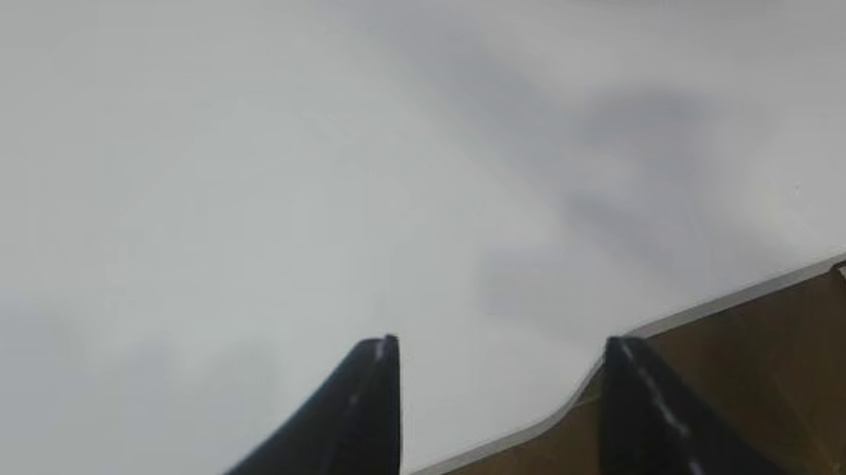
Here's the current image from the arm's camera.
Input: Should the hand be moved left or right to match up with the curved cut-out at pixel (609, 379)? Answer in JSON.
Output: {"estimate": "right"}
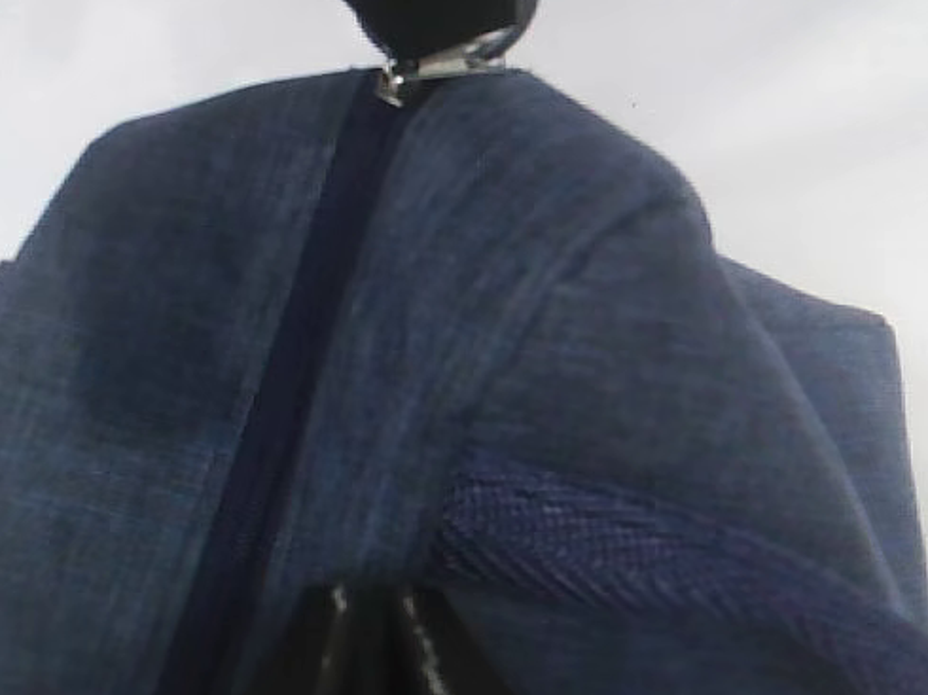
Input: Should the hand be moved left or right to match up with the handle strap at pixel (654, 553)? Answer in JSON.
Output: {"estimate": "right"}
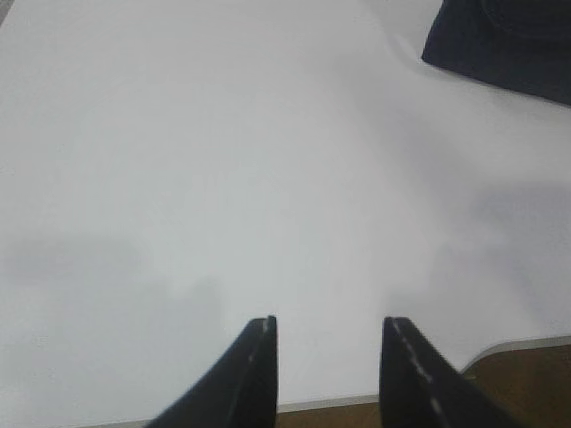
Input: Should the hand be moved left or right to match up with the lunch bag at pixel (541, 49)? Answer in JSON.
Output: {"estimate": "right"}
